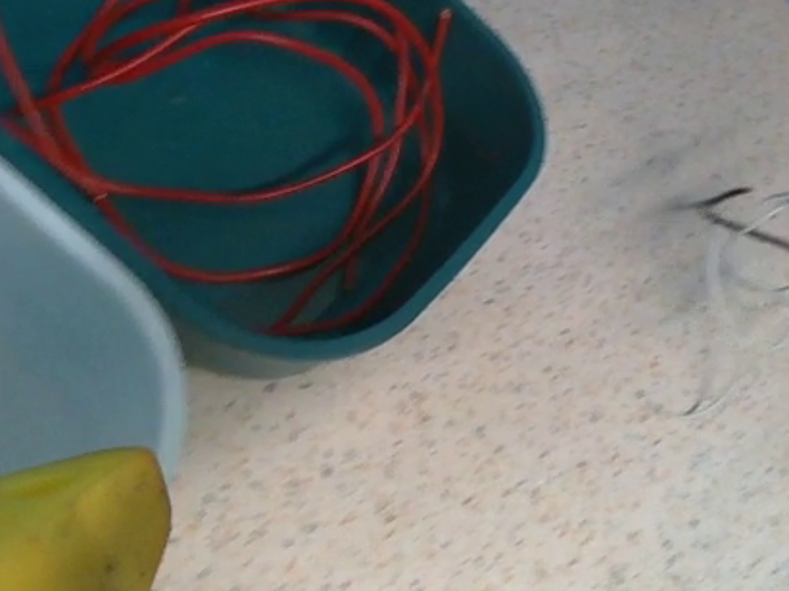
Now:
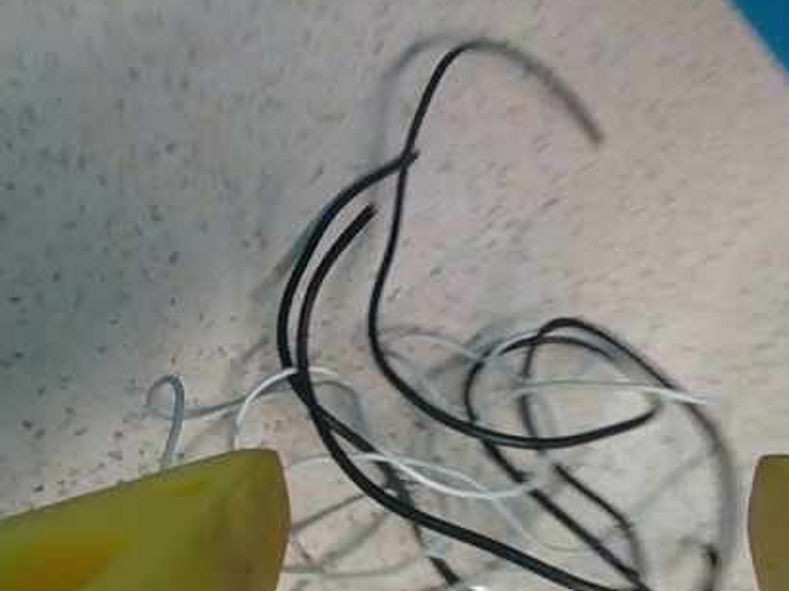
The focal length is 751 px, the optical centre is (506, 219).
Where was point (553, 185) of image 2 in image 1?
[776, 206]
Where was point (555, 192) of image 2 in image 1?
[777, 211]
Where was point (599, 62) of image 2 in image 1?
out of view
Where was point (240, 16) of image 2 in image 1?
[614, 71]
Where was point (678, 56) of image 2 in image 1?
out of view
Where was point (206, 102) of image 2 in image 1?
[599, 109]
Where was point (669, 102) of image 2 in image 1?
out of view
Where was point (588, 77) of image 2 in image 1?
out of view
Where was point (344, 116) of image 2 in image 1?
[664, 135]
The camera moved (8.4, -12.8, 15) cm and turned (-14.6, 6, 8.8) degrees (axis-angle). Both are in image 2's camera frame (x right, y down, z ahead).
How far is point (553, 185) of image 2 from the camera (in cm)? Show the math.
In image 1: (776, 206)
Lens distortion: small
Corrected for the turn = (776, 206) rotated by (14.6, -6, -8.8) degrees = (680, -23)
Shift in y = -23 - 185 = -208 px
Pixels from centre = -23 - 219 = -242 px
Depth = (focal length * move down - pixels from centre * move ahead) / shift = (751 * (-12.8) - (-242) * 15) / (-208) = (-9612.8 - (-3630)) / (-208) = -5982.8 / (-208) = 28.8 cm
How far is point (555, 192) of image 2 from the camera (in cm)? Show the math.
In image 1: (777, 211)
Lens distortion: small
Corrected for the turn = (777, 211) rotated by (14.6, -6, -8.8) degrees = (681, -18)
Shift in y = -18 - 192 = -210 px
Pixels from centre = -18 - 219 = -237 px
Depth = (focal length * move down - pixels from centre * move ahead) / shift = (751 * (-12.8) - (-237) * 15) / (-210) = (-9612.8 - (-3555)) / (-210) = -6057.8 / (-210) = 28.8 cm
